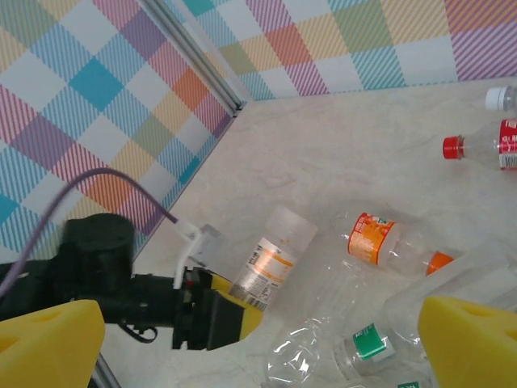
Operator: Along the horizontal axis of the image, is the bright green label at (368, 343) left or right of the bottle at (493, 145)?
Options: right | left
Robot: left
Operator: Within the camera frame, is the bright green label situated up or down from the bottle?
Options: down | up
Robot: down
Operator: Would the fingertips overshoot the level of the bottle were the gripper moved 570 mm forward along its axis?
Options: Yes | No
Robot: Yes
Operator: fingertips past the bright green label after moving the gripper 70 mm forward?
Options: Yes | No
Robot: No
